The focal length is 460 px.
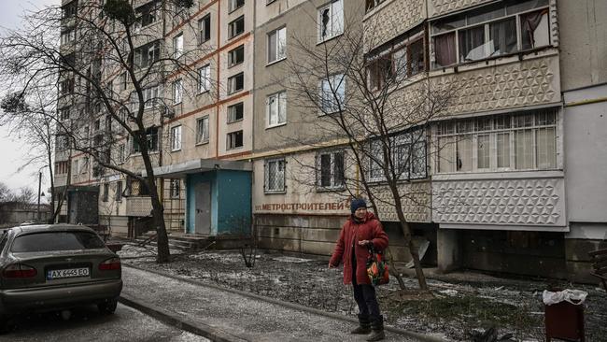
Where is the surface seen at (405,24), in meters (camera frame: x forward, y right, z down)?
(12.37, 2.73, -3.90)

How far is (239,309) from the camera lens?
24.4ft

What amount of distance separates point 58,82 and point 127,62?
2149 mm

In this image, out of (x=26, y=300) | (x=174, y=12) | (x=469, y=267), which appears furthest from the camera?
(x=174, y=12)

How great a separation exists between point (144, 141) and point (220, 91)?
818 centimetres

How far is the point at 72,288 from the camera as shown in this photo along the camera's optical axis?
6629mm

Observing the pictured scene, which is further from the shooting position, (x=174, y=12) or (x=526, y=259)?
(x=174, y=12)

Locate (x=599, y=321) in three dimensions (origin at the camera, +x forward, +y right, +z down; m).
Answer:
(6.52, 4.17, 2.12)

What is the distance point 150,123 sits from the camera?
28.8 m

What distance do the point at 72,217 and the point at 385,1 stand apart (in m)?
30.3

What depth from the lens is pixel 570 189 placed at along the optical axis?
31.4 feet

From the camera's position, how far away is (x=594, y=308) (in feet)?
24.2

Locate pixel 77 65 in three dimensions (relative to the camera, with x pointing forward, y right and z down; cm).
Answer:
(1451, -706, -329)

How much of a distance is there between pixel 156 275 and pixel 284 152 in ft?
25.0

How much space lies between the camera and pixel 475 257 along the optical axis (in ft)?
38.2

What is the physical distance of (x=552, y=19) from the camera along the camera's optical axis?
9.89 meters

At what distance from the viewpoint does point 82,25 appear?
46.0 ft

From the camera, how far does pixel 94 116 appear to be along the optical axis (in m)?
16.3

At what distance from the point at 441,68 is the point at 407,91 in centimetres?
106

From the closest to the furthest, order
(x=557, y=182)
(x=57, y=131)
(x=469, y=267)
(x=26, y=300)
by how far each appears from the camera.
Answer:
(x=26, y=300) < (x=557, y=182) < (x=469, y=267) < (x=57, y=131)

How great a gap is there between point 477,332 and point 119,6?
1224cm

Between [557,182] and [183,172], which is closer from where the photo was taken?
[557,182]
